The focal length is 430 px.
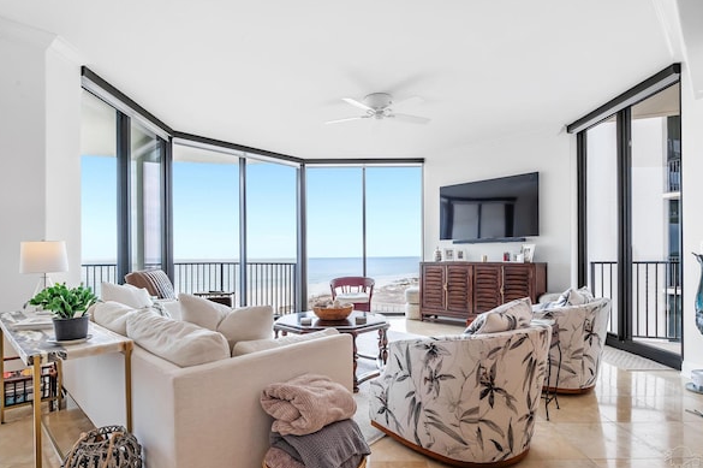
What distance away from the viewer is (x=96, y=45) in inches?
127

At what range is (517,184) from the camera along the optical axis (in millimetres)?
6089

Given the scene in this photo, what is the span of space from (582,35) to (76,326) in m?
3.67

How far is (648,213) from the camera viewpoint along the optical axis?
4475 millimetres

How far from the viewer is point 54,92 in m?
3.28

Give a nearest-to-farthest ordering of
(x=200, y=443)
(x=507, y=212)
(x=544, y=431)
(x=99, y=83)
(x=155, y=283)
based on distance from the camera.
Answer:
1. (x=200, y=443)
2. (x=544, y=431)
3. (x=99, y=83)
4. (x=155, y=283)
5. (x=507, y=212)

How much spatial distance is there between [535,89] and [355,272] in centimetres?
1057

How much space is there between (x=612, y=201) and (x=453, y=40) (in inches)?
122

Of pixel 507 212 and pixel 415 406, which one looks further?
pixel 507 212

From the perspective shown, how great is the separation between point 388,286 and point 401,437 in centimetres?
1104

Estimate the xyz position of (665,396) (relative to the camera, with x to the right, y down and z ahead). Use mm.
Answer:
(2334, 1207, 3255)

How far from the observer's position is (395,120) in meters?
5.23

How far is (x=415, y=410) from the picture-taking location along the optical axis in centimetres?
233

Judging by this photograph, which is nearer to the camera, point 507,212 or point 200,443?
point 200,443

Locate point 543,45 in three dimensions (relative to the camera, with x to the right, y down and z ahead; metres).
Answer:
(1.45, -1.43, 3.27)

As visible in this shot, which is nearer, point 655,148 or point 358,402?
point 358,402

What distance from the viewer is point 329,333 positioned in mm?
2372

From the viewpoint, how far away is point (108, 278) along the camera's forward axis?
511 cm

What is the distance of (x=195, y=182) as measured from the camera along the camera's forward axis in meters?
7.62

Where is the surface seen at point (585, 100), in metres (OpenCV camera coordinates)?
(2.49, -1.42, 4.62)

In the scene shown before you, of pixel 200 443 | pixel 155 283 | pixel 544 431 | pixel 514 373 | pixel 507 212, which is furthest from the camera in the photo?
pixel 507 212

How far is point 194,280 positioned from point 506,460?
6.72 meters

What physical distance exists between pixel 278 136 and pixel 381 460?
15.3 ft
